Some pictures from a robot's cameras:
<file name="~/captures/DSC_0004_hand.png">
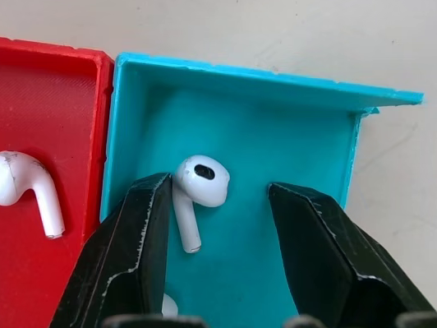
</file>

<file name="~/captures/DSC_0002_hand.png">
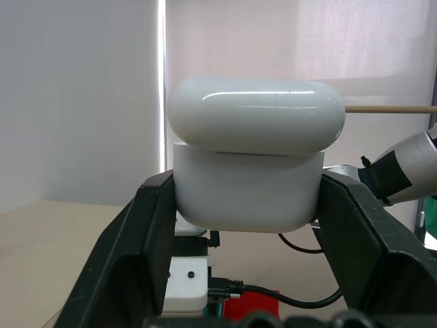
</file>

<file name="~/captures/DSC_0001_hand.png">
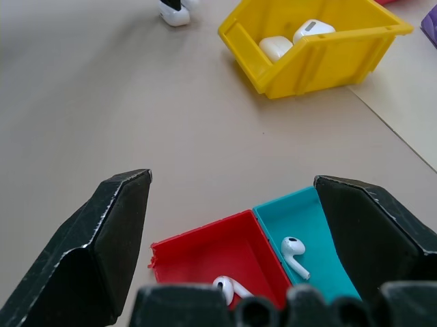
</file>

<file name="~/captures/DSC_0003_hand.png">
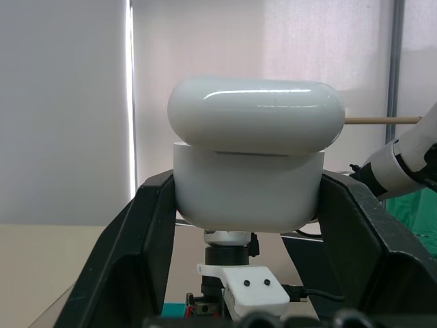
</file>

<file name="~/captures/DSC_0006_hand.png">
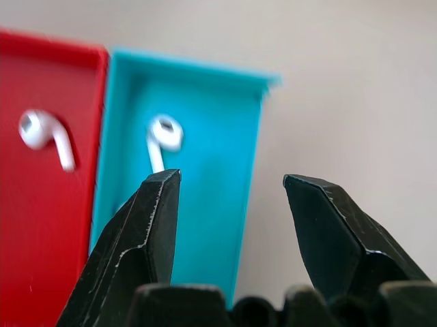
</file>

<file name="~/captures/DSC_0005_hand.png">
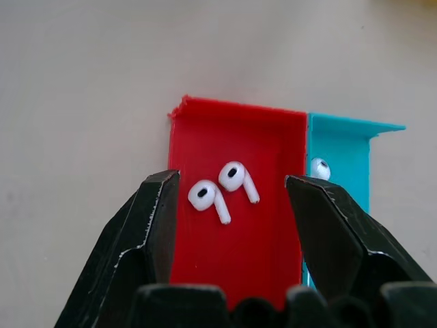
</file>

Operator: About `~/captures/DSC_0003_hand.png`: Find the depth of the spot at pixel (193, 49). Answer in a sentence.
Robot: That's 906 millimetres.
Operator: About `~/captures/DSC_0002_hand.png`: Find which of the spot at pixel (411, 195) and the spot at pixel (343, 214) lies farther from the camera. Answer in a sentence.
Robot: The spot at pixel (411, 195) is the more distant one.
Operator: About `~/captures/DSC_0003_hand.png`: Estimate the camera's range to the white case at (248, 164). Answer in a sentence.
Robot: It's 85 millimetres away.
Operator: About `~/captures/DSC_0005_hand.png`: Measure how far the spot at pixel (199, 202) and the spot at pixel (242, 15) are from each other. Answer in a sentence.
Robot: The distance is about 132 millimetres.
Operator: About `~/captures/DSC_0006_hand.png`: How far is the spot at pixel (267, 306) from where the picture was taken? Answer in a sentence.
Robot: Its depth is about 54 millimetres.
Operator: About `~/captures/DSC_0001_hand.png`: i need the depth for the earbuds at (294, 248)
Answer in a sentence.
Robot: The camera is 187 millimetres from the earbuds at (294, 248).
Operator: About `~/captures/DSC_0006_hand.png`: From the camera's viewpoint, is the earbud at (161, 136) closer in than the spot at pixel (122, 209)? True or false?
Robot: false
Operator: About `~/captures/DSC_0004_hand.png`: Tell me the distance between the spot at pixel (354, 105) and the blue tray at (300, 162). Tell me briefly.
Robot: 23 millimetres or so.
